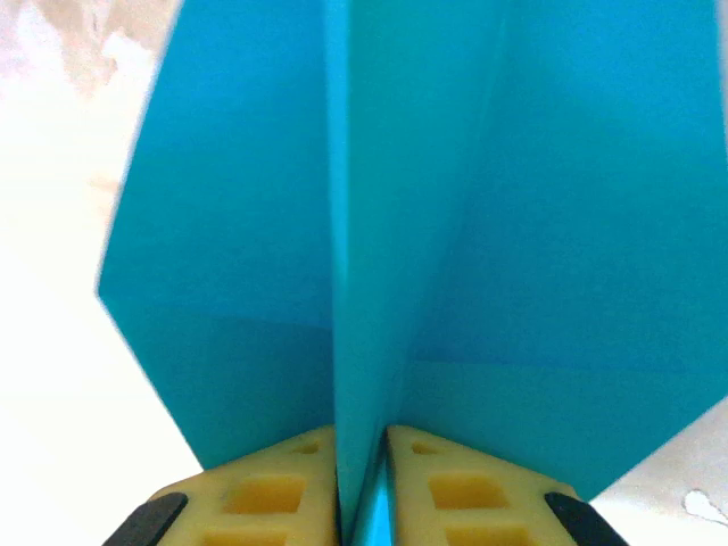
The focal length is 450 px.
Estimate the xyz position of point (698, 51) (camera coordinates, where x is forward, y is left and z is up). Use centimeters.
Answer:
(7.6, -5.7, 3.9)

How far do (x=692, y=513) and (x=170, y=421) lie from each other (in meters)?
0.122

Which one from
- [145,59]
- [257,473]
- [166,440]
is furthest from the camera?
[166,440]

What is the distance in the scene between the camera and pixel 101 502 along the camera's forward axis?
0.124m

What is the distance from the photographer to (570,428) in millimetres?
77

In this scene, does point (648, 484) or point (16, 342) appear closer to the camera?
point (648, 484)

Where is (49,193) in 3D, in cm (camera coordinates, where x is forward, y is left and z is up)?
(10.5, 7.5, 2.0)

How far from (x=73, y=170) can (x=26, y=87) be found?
2.0 cm

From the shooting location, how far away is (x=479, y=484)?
0.070m

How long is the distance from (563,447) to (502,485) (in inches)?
0.71

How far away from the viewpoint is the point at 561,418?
0.077 metres

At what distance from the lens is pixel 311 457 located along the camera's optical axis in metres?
0.075

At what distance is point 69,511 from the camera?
0.127 meters

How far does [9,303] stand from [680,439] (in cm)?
16.1

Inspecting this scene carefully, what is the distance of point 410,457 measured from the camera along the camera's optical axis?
0.074 meters

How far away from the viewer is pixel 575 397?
0.076 metres

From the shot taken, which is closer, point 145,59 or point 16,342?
point 145,59
